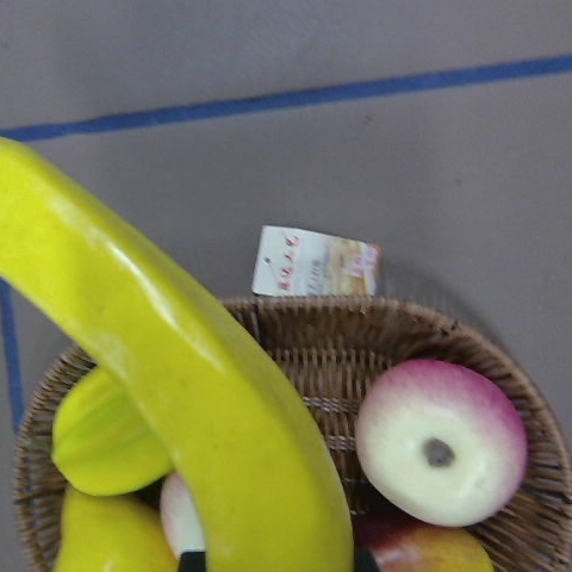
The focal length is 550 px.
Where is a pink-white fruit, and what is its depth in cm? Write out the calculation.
Location: (440, 431)
Opposite edges: (402, 509), (480, 375)
Size in pixels = √((480 - 402)² + (509 - 375)²) = 155 px
Actual size ≈ 7.6 cm
Depth = focal length × actual size / size in pixels = 550 × 7.6 / 155 = 27.0 cm
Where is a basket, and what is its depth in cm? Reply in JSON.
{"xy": [331, 344], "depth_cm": 32.8}
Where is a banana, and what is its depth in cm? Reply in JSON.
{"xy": [236, 429], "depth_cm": 12.1}
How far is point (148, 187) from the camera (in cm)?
35.1
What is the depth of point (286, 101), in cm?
33.8
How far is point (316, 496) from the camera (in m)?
0.123
